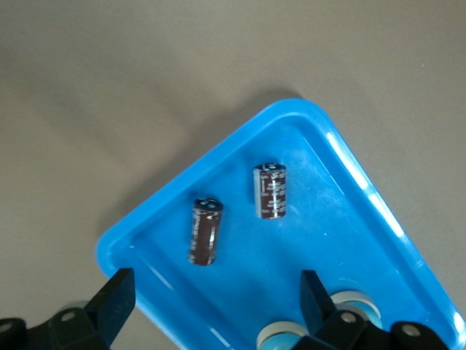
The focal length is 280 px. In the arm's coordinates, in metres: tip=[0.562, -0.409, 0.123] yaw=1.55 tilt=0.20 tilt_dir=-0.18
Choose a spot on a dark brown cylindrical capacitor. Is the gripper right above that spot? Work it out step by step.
Dark brown cylindrical capacitor: pixel (207, 209)
Where the gripper would land: (228, 204)
Error right in the image ≈ -0.018 m
Error up in the image ≈ 0.005 m
Image right, in the arm's axes = (cos(yaw), sin(yaw)) = (cos(1.55), sin(1.55)) = (0.021, 1.000)
Image up, in the arm's axes = (-sin(yaw), cos(yaw)) = (-1.000, 0.021)
Move = error right × image right + error up × image up = -0.018 × (0.021, 1.000) + 0.005 × (-1.000, 0.021) = (-0.005, -0.018) m
Target = tip + move = (0.562, -0.409) + (-0.005, -0.018) = (0.557, -0.427) m
Distance to move = √((-0.005)² + (-0.018)²) = 0.019 m
Lined up (within 0.02 m)? 0.019 < 0.02, so yes
